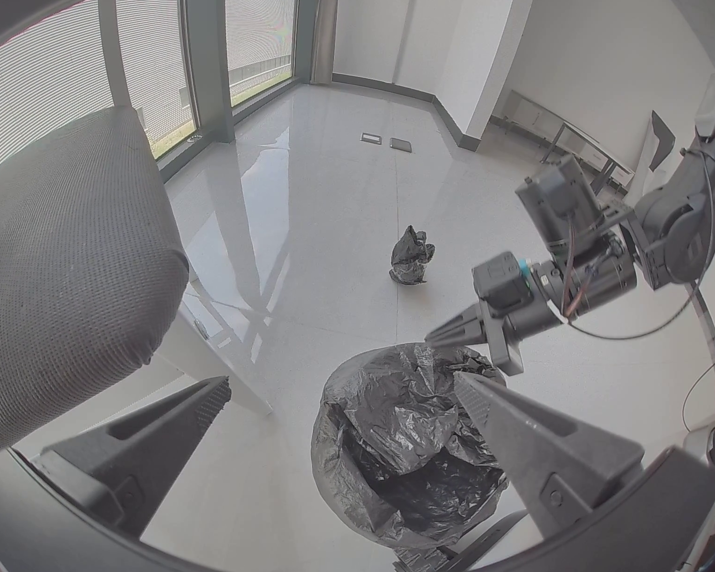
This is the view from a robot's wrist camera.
Between the spot at pixel 254,297 and the spot at pixel 513,157, the one more in the foreground is the spot at pixel 254,297.
Along the camera's viewing axis, the spot at pixel 450,80 is 160 centimetres out.
For the spot at pixel 428,120 versus the spot at pixel 206,295, the deeper object is the spot at pixel 428,120.
Looking through the camera, the spot at pixel 497,170 is about 129 centimetres away.
In this image, the depth of the spot at pixel 373,439 is roughly 22 centimetres.
The actual distance between the spot at pixel 513,157 and the spot at pixel 450,80 is close to 88 centimetres.
